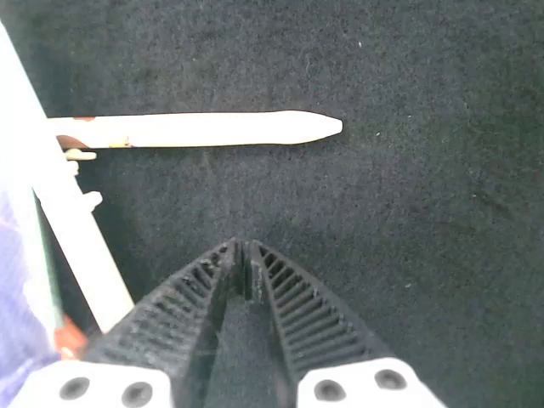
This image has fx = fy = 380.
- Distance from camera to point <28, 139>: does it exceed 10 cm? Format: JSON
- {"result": true}
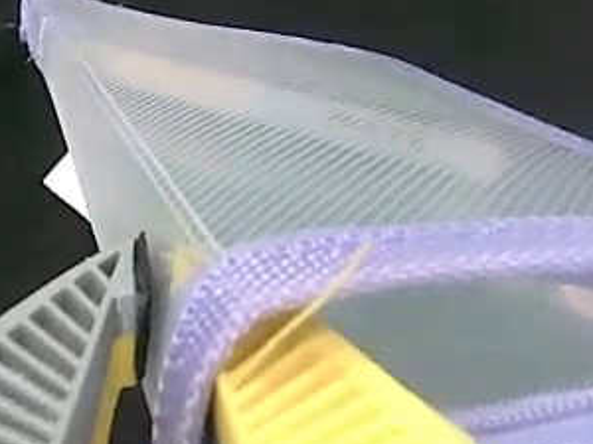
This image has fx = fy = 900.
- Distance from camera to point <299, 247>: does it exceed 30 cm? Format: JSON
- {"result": false}
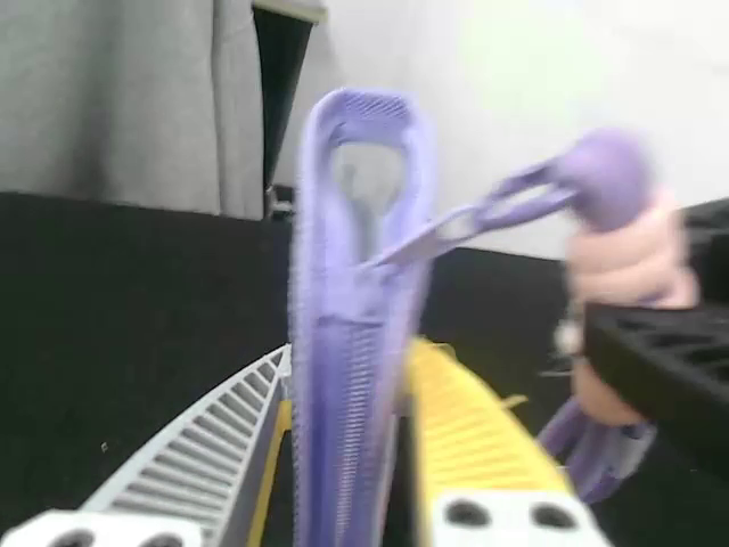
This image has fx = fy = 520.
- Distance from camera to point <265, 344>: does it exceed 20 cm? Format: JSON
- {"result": true}
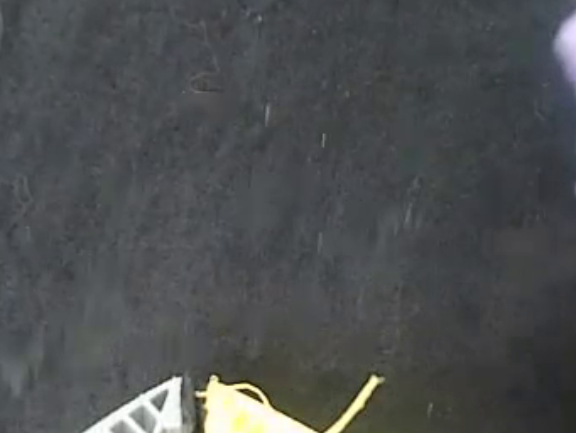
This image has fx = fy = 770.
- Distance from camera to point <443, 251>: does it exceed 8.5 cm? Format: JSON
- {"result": true}
